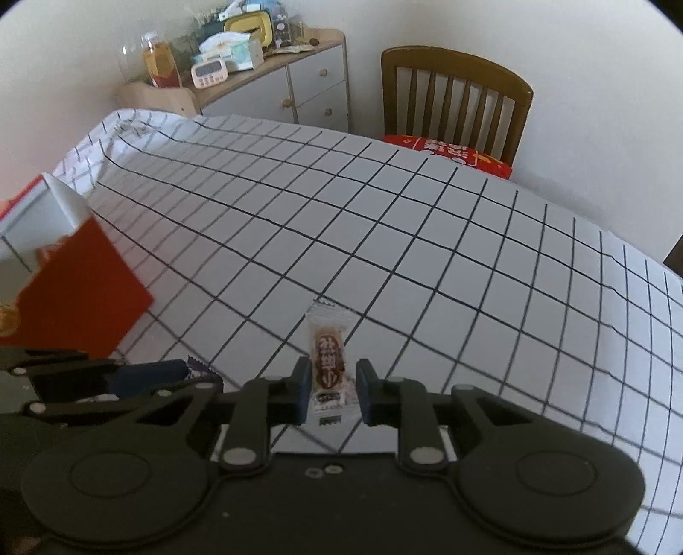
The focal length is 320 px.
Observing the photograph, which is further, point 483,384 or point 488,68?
point 488,68

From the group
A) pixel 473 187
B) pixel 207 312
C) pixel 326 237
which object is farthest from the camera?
pixel 473 187

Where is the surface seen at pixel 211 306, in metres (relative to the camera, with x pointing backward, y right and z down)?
(-0.251, -0.102, 0.013)

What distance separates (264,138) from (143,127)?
1.087 feet

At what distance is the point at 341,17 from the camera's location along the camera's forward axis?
71.5 cm

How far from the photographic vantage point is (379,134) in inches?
39.97

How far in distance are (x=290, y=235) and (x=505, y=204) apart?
0.228 m

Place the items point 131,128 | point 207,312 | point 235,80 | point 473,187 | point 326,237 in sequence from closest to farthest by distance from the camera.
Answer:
1. point 207,312
2. point 326,237
3. point 473,187
4. point 131,128
5. point 235,80

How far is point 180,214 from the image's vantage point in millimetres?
331

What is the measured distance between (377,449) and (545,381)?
132 millimetres

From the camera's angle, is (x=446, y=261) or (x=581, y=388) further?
(x=446, y=261)

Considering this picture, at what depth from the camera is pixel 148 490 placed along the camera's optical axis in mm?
41

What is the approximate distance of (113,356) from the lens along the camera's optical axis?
0.228 metres

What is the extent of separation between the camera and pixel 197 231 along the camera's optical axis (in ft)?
1.013

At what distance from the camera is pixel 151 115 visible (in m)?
0.507

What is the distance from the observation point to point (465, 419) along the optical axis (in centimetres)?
7.4

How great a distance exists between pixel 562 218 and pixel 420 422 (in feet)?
1.092

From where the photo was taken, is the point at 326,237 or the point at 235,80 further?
the point at 235,80

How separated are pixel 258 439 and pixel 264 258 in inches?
8.98

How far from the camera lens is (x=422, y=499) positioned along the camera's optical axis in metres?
0.045

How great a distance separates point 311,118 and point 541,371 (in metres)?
0.875

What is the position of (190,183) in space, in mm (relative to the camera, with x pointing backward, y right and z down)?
(-367, -188, -139)

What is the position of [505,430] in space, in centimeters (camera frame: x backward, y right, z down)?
(-6.1, 3.9, 3.2)
